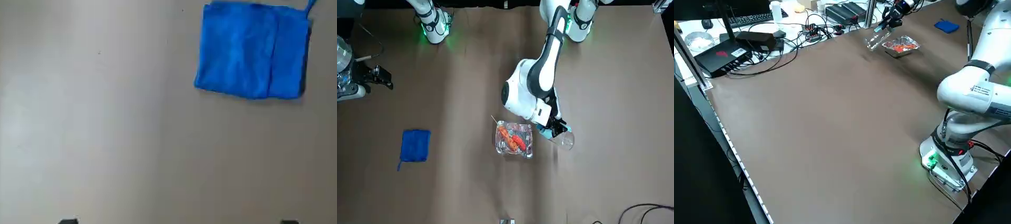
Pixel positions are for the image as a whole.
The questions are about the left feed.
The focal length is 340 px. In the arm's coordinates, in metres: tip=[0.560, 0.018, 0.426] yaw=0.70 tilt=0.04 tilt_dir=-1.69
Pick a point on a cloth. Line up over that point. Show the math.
Cloth: pixel (252, 51)
Where the gripper would land: (203, 101)
Offset right in the picture ≈ 0.080 m
Offset up in the picture ≈ 0.083 m
Picture right, in the arm's axes = (cos(yaw), sin(yaw)) = (cos(0.70), sin(0.70)) = (0.765, 0.644)
Picture up, in the arm's axes = (-sin(yaw), cos(yaw)) = (-0.644, 0.765)
Move = offset right × picture right + offset up × picture up = 0.080 × (0.765, 0.644) + 0.083 × (-0.644, 0.765) = (0.008, 0.115) m
New position = tip + move = (0.560, 0.018) + (0.008, 0.115) = (0.568, 0.133) m
Length of the move = √(0.008² + 0.115²) = 0.115 m
Lined up before the move (within 0.02 m)? 0.115 ≥ 0.02, so no
